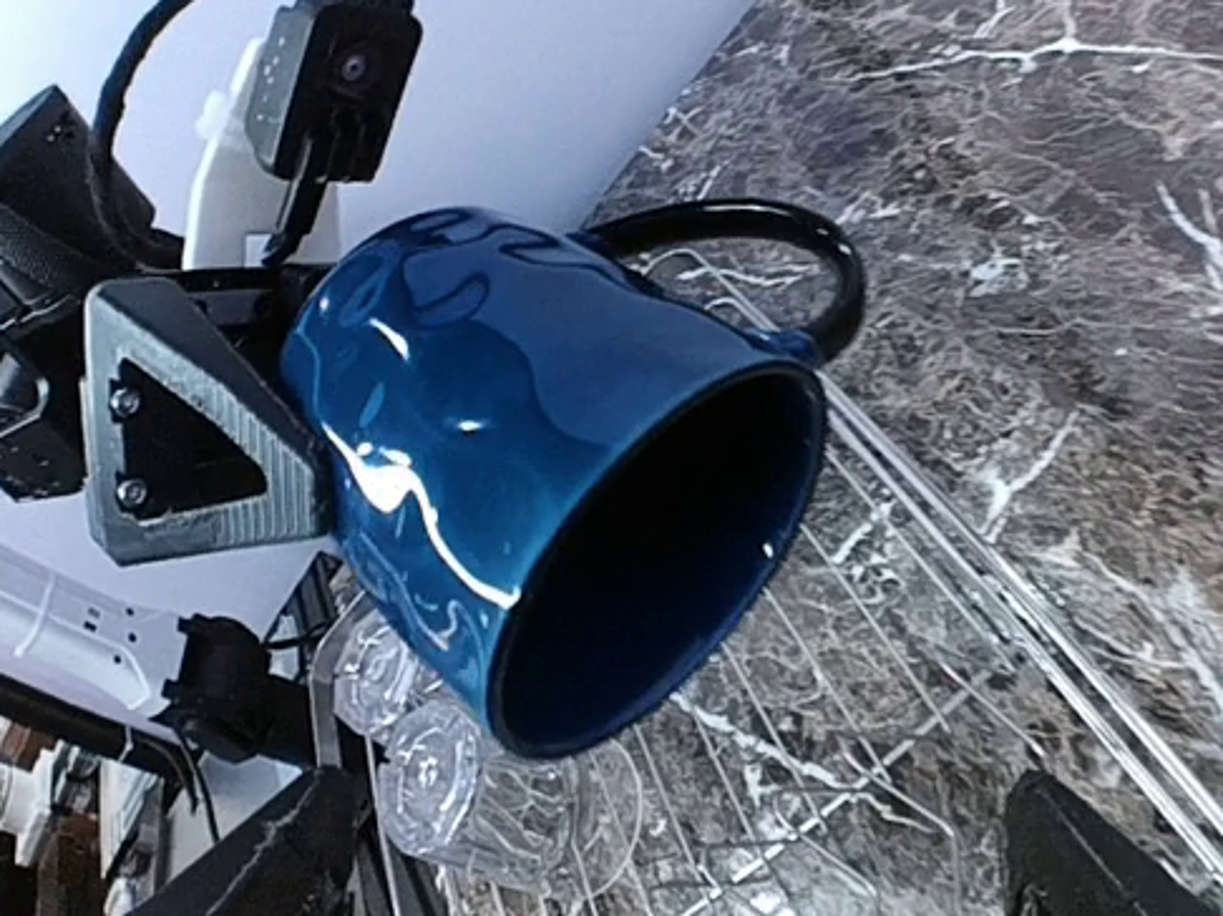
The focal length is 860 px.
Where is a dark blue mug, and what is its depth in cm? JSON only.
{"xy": [575, 461], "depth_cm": 12.5}
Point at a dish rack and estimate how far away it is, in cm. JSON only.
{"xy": [809, 816], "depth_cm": 32.4}
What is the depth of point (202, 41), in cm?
55.1
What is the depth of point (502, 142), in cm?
70.4
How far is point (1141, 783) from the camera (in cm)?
24.5
